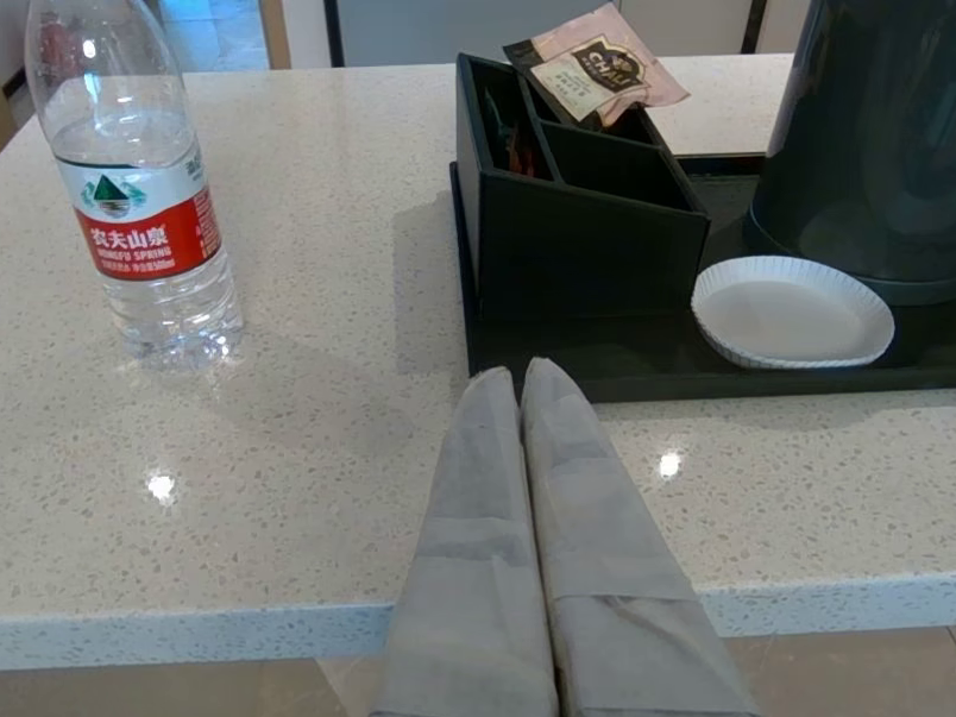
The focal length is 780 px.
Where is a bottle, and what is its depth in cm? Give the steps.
Location: (105, 79)
Edges: (68, 194), (202, 157)
Size in the image = sqrt((202 - 68)^2 + (194 - 157)^2) = 139 px
Actual size ≈ 6.0 cm
Distance = focal length * actual size / size in the image = 780 * 6.0 / 139 = 33.7 cm
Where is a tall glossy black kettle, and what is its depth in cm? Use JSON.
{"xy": [939, 85], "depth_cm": 36.3}
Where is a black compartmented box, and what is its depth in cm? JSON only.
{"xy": [591, 236], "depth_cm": 39.0}
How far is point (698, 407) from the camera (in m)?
0.383
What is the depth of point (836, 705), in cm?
117.5
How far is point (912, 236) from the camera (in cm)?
41.1
